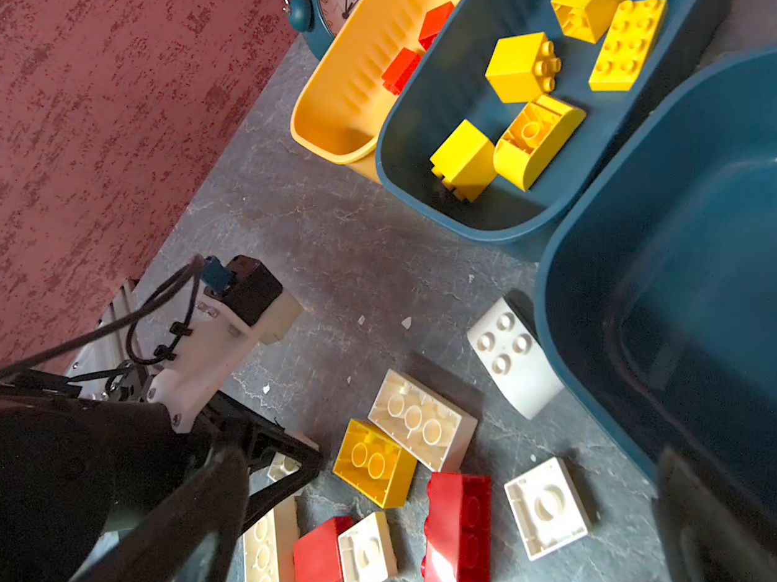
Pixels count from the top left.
Straight-line range from the fingertips to the red lego seen at column 458, row 499: 134 mm.
